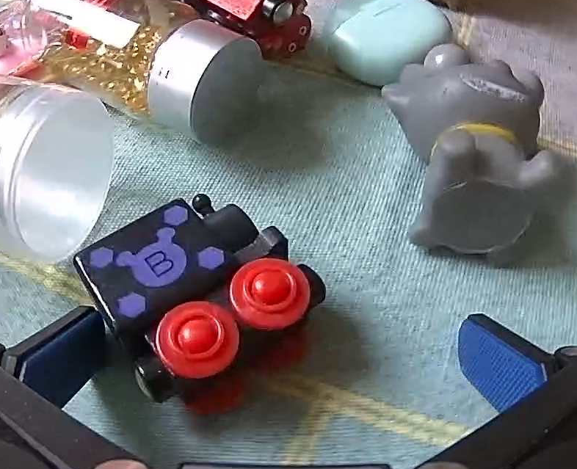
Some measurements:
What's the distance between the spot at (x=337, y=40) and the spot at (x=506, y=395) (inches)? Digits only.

6.7

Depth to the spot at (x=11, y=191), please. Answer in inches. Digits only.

5.5

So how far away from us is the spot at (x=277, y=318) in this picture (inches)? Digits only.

5.5

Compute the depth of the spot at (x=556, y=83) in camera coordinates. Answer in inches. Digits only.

9.5

